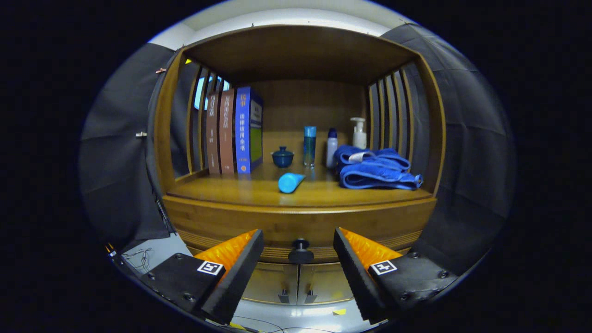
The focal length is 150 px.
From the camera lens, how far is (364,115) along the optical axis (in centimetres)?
51.2

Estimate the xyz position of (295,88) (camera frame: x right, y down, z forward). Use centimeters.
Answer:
(-1.6, -36.3, 48.5)

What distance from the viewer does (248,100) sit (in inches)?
13.37

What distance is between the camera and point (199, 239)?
21.9 cm

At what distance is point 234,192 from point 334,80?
55.6 centimetres

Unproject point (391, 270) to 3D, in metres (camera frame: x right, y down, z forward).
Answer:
(0.052, 0.063, 0.055)

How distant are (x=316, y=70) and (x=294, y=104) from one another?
0.167m

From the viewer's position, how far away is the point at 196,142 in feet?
1.091

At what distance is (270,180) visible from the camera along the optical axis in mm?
333

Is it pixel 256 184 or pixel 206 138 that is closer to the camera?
pixel 256 184

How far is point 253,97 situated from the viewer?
371 mm

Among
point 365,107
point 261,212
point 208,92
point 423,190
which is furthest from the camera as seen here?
point 365,107

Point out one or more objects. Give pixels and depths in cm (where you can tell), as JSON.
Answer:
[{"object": "drawer", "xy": [296, 224], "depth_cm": 20.8}, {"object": "tall blue bottle", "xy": [309, 145], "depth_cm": 44.6}, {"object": "countertop", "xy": [222, 192], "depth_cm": 25.1}, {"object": "blue cap", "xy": [332, 133], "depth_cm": 43.9}, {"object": "light blue tube", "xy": [290, 182], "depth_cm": 25.3}, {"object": "wooden cabinet", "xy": [162, 138]}]

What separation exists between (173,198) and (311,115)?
506 mm

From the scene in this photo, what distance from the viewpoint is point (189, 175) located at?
11.49 inches

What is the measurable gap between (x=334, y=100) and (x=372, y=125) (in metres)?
0.179

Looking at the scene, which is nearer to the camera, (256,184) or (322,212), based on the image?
(322,212)

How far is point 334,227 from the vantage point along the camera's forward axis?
21.0cm
